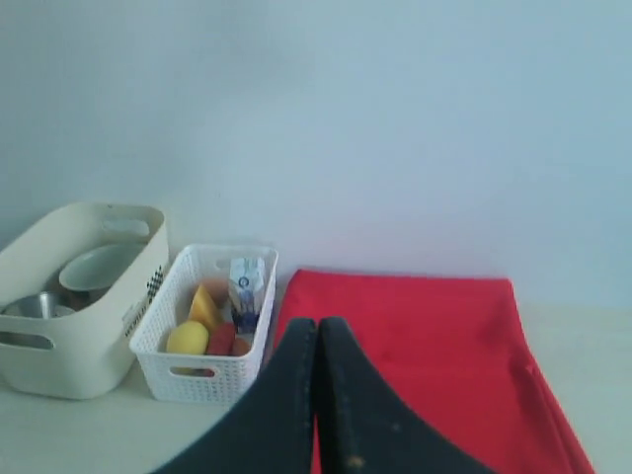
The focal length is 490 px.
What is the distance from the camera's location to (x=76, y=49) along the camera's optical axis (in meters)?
0.61

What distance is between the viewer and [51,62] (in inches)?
24.55

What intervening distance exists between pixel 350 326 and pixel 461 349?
0.15 m

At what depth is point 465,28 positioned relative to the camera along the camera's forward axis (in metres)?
0.54

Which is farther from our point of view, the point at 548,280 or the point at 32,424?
the point at 548,280

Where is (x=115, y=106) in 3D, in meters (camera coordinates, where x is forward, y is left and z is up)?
(0.646, 0.262, 0.147)

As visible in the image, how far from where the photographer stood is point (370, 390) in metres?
0.08

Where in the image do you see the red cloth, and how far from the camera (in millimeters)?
(426, 346), 657 millimeters

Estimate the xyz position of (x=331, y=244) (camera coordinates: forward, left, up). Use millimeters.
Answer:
(724, -26, -39)

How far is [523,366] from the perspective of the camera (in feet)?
2.02

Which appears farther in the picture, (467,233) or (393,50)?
(467,233)

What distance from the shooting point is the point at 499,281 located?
2.356ft

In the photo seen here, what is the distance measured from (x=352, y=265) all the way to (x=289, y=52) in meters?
0.32

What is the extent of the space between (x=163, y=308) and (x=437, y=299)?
0.38 metres

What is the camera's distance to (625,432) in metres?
0.56

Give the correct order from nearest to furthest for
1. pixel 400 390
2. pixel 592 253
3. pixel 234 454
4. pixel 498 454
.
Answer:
pixel 234 454, pixel 498 454, pixel 400 390, pixel 592 253

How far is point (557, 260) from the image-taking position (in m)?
0.70

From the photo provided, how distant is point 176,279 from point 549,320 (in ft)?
1.77
